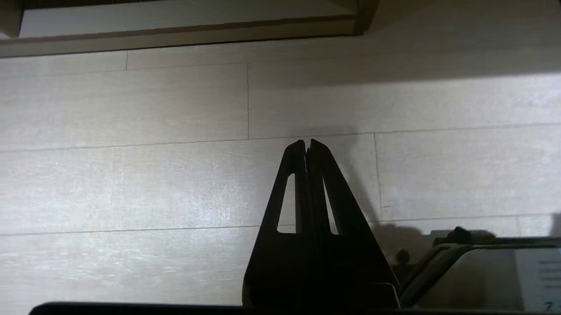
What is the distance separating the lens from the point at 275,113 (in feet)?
2.213

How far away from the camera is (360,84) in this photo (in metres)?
0.676

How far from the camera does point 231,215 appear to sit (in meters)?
0.636

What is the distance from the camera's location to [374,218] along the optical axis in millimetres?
618

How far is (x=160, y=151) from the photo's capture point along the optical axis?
673 millimetres

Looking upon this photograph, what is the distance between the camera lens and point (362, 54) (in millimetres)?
690

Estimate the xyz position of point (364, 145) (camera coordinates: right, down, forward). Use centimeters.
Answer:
(18.8, -3.3, 64.9)

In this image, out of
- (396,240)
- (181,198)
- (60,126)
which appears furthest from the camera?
(60,126)

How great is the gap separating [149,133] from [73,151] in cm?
19.1

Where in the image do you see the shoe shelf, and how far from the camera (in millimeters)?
(175,18), 648 millimeters

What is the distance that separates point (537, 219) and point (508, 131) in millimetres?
196

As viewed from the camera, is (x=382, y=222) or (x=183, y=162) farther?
(x=183, y=162)

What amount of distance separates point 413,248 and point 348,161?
0.229 metres

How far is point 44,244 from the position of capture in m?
0.650

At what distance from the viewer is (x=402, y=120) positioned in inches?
25.78

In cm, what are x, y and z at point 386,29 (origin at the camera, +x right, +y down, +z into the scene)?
(25.6, -32.0, 69.8)

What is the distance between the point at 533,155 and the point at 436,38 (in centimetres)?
34.1

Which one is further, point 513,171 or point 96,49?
point 96,49
